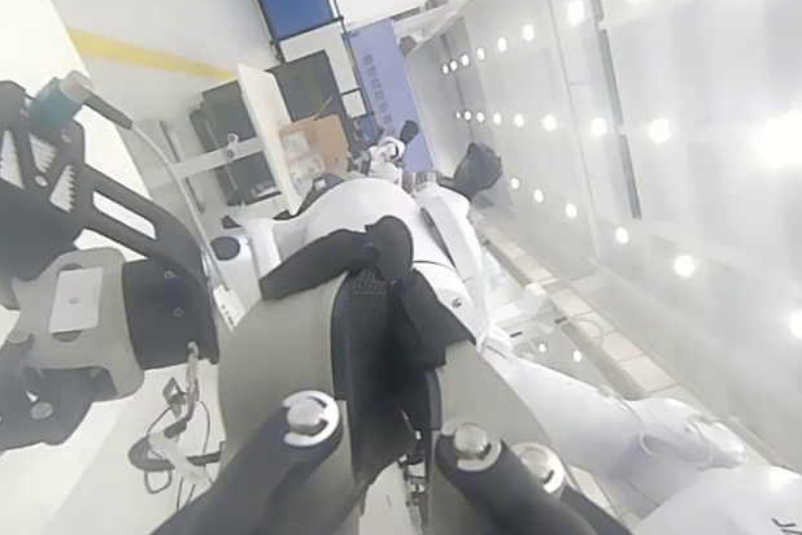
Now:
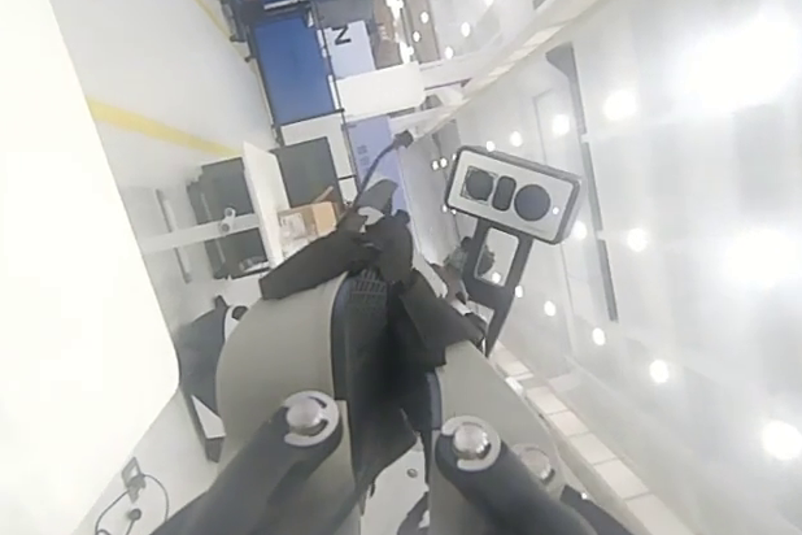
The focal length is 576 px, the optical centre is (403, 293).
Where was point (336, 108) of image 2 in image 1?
[335, 16]
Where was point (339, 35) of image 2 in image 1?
out of view
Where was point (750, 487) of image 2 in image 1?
[774, 370]
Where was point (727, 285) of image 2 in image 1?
[753, 170]
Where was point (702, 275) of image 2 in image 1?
[727, 163]
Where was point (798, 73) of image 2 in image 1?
out of view
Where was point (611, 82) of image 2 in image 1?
out of view
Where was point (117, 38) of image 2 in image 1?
out of view
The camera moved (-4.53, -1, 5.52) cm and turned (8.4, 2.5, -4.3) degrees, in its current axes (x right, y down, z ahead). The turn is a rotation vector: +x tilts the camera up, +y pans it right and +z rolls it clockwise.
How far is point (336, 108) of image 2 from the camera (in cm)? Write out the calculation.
Match in image 1: (335, 16)
Lens distortion: small
With the camera's turn undone = (335, 16) rotated by (-8.4, -2.5, 4.3) degrees = (331, 108)
Disparity in x = 331 − 336 = -5 px, too small to triangulate
Depth ≈ 629.6 cm
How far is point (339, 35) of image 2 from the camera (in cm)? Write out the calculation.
Match in image 1: out of view, so can't triangulate
Depth ≈ 624.5 cm
